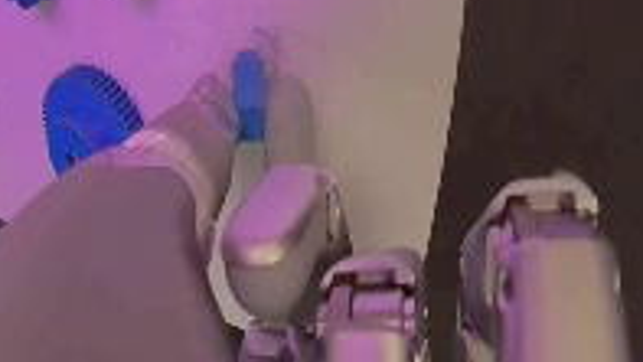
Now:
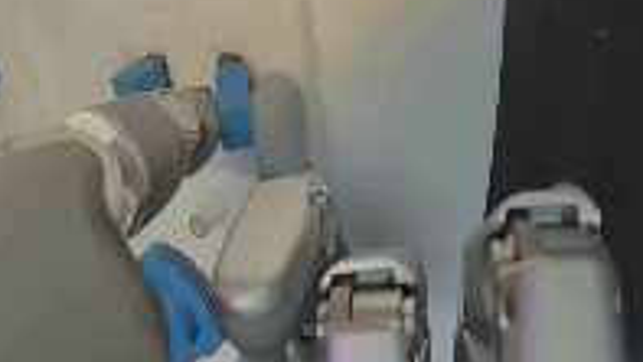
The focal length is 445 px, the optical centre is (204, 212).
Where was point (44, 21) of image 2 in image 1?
out of view
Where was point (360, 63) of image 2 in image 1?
out of view
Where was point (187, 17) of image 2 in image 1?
out of view
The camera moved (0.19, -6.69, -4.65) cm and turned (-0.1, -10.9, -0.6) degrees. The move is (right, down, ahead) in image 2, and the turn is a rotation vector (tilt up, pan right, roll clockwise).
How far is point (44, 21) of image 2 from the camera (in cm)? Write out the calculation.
Match in image 1: out of view, so can't triangulate
Depth ~ 21.5 cm
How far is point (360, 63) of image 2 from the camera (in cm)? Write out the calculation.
Match in image 1: out of view, so can't triangulate
Depth ~ 12.4 cm
